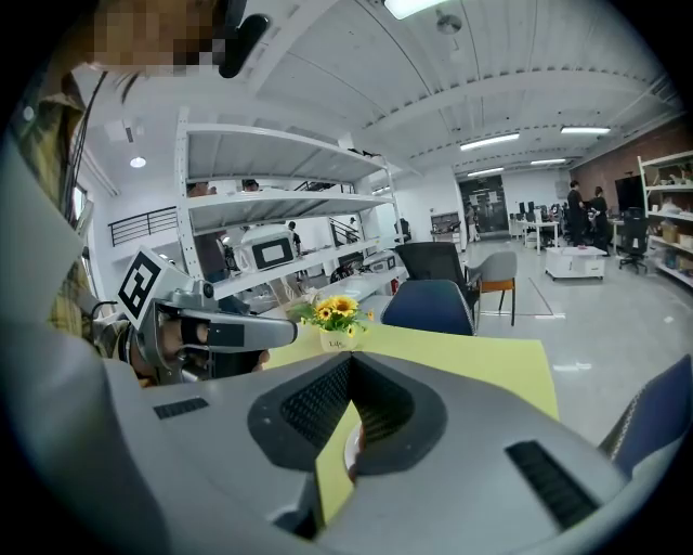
(1) The point at x=428, y=131 vs the point at x=245, y=209, which is nearer the lens?
Solution: point at x=245, y=209
(2) Tell me which of the point at x=447, y=134 and the point at x=447, y=359 is more distant from the lens.
Solution: point at x=447, y=134
(3) In this photo, does the point at x=454, y=185 lie less than 1.7 m from the point the shot was taken from? Return a boolean.
Solution: False
(4) Is the point at x=328, y=156 nearer than 0.52 m to the camera or not? Return a boolean.
Solution: False
(5) Can you tell how far the point at x=471, y=177 is from the camera (metres)? Just the number.
Solution: 4.41
(6) Estimate, in the real 3D scene, the distance from the point at x=447, y=134 to the point at x=245, y=209. Answer in metres. Just the number.
Solution: 3.92
